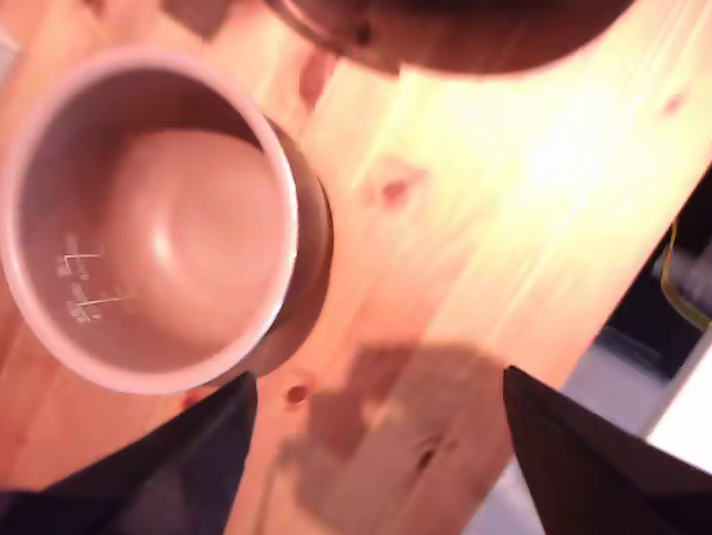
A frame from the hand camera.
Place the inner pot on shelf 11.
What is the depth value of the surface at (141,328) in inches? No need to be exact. 14
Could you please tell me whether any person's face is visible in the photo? No, there isn't.
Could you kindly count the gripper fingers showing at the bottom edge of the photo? Two.
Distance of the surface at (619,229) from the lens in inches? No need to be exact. 13
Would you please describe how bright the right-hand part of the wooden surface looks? Very bright, with a washed-out glare.
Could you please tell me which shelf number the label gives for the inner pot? The label says the inner pot should go on shelf 11.
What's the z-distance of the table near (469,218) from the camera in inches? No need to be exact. 14
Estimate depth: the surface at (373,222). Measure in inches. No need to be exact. 14
